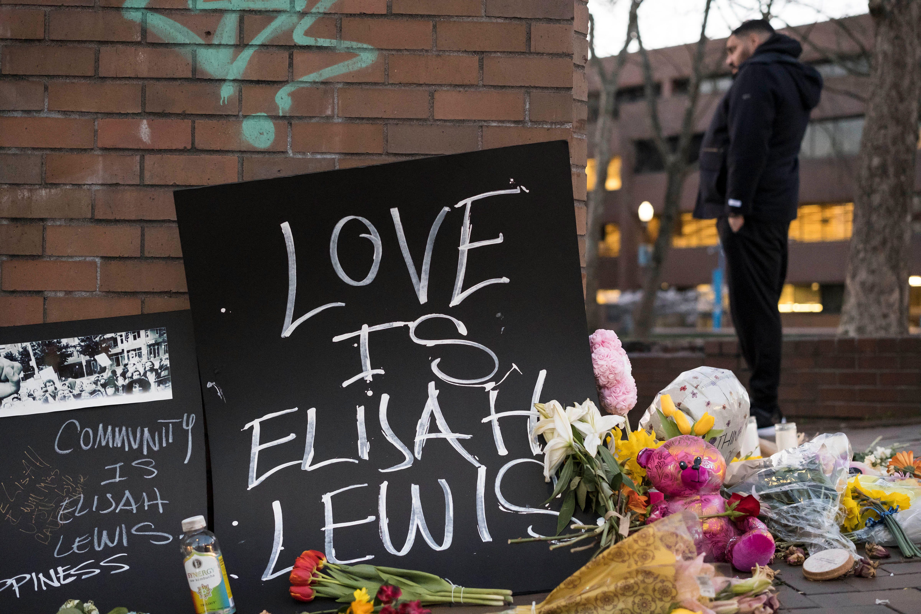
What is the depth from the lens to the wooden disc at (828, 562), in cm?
189.2
